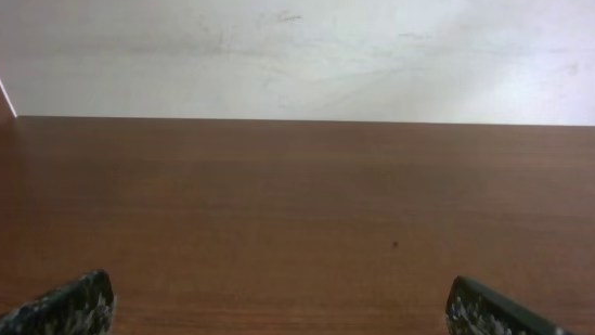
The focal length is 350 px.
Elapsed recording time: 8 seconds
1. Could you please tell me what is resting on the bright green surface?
The surface is actually brown rather than green, and apart from a tiny dark spot it looks bare.
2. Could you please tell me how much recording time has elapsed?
The elapsed recording time is 8 seconds.
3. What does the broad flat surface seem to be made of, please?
Wood, or a wood-look laminate
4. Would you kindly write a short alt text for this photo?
A wrist-camera view of a plain brown surface below a pale background, with dark gripper tips in the lower corners.
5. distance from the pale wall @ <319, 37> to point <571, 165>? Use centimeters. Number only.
40.6
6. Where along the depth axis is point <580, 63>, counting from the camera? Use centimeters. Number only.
56.1
